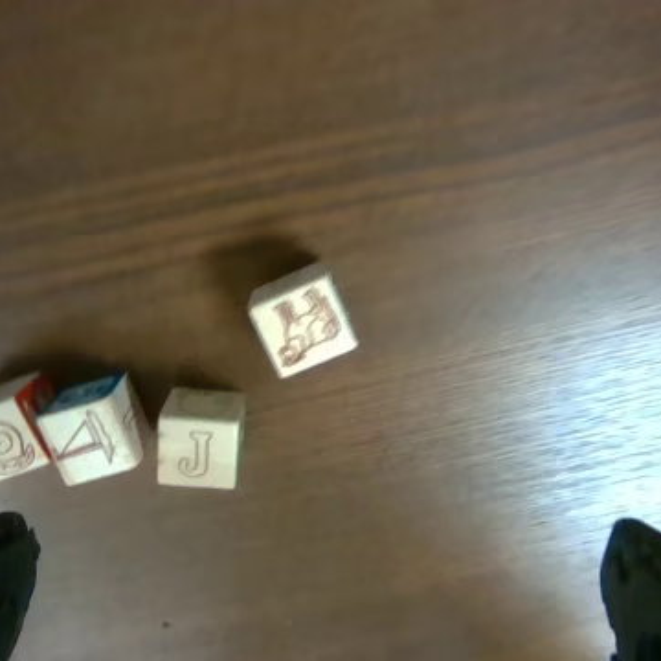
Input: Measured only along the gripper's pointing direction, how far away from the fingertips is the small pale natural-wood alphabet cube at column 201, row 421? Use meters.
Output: 0.117
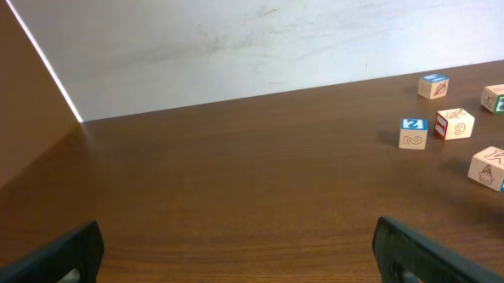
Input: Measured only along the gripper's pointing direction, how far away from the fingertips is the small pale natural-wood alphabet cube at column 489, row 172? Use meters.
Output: 0.167
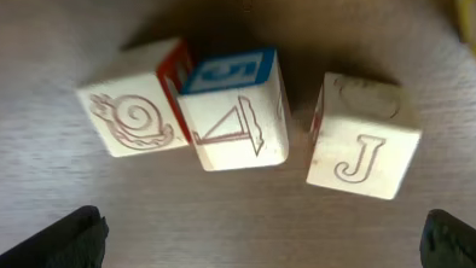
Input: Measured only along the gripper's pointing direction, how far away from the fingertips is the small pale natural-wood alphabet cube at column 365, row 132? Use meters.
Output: 0.031
